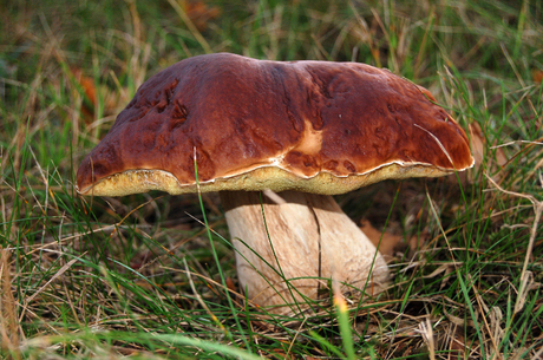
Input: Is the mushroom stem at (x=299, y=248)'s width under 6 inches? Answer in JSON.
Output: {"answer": true}
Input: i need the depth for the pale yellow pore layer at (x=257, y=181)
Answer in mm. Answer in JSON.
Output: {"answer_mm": 223}
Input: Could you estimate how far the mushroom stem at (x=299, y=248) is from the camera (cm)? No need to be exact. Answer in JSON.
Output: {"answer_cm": 28}
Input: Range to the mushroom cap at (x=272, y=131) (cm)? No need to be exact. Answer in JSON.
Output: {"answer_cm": 22}
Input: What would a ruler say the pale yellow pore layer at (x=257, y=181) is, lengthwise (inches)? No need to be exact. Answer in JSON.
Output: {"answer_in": 6}
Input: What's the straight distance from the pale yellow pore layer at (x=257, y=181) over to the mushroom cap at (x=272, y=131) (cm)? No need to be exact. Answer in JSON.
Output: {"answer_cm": 2}
